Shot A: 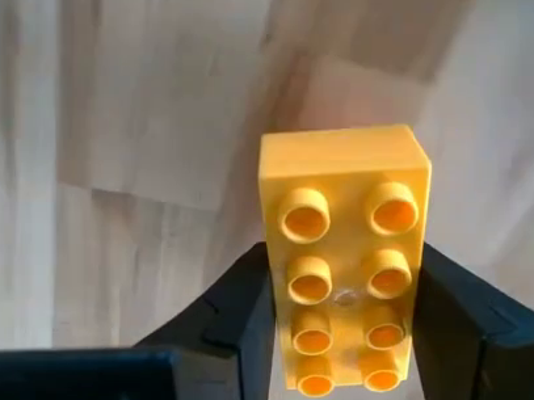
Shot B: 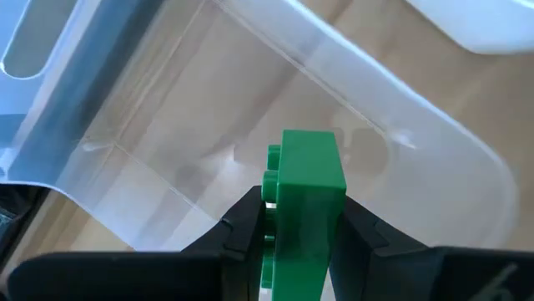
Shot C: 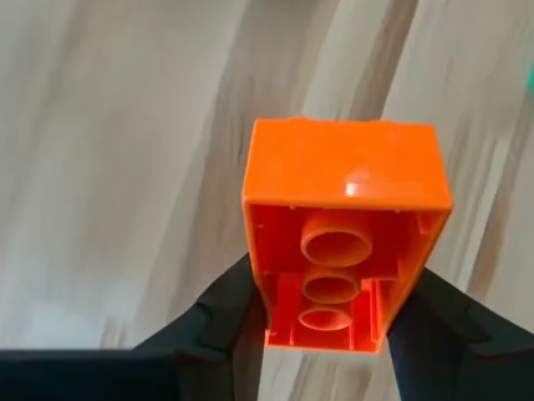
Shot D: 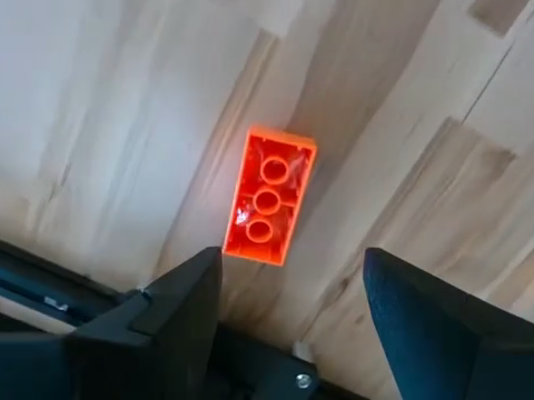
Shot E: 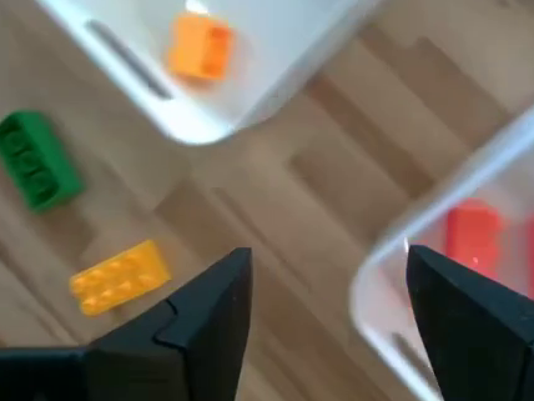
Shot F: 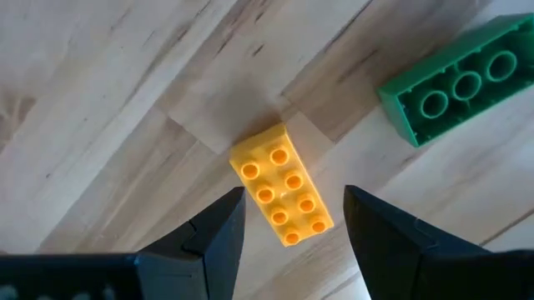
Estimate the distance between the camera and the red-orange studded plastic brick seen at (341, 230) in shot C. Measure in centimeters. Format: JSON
{"estimate_cm": 6.6}
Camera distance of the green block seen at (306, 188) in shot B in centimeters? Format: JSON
{"estimate_cm": 7.8}
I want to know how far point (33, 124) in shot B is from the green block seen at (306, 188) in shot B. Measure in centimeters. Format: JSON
{"estimate_cm": 15.9}
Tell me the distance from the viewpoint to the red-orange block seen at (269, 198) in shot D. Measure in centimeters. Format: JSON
{"estimate_cm": 17.6}
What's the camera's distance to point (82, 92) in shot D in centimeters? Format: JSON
{"estimate_cm": 18.0}
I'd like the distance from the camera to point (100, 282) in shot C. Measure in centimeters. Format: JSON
{"estimate_cm": 19.1}
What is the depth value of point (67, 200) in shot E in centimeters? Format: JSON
{"estimate_cm": 31.3}
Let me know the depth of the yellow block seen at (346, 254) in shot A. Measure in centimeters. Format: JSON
{"estimate_cm": 8.3}
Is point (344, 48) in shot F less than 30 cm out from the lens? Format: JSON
{"estimate": true}
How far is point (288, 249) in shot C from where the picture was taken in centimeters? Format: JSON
{"estimate_cm": 7.6}
